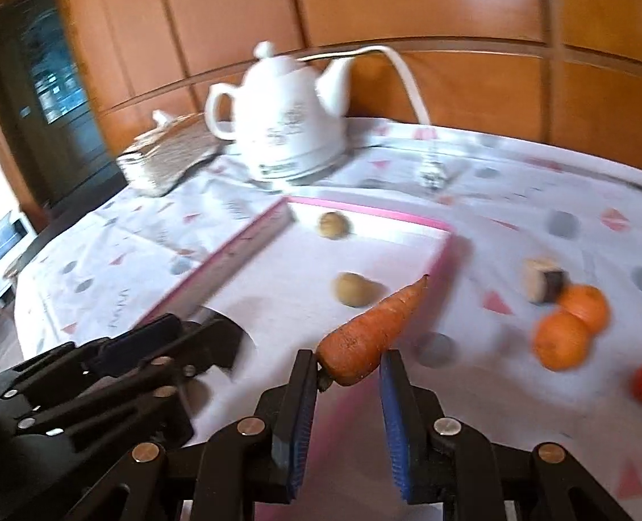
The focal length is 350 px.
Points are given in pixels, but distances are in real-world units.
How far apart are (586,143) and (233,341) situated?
0.46 m

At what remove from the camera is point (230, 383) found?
0.23 meters

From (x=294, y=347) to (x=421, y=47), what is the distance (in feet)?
1.36

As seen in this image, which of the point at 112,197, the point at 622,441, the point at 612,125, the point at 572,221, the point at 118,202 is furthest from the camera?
the point at 112,197

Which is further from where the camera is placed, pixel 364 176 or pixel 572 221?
pixel 364 176

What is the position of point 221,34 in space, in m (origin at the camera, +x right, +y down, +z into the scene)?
(-0.208, -0.454, 0.579)

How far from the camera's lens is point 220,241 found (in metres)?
0.39

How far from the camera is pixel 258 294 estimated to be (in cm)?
30.0

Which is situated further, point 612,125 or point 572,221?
point 612,125

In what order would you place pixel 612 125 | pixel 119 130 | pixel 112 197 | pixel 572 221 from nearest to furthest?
1. pixel 572 221
2. pixel 612 125
3. pixel 112 197
4. pixel 119 130

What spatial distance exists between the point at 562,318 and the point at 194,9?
0.81 m

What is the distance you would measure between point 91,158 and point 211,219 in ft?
12.90

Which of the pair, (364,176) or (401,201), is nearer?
(401,201)

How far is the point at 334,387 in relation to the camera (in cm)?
21.3

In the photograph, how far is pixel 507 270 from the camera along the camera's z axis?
25.8 cm

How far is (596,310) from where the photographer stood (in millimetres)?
178

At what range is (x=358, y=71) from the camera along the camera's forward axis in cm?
47.8

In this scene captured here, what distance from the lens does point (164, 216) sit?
1.651ft

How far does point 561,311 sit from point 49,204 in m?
4.19

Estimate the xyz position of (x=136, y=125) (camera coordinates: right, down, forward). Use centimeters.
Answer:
(-64.1, -46.3, 101.9)

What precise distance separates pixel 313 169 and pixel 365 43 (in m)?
0.21

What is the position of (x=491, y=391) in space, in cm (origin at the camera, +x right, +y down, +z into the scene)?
(10.3, 8.1, 18.6)

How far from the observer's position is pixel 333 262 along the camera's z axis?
1.019 feet
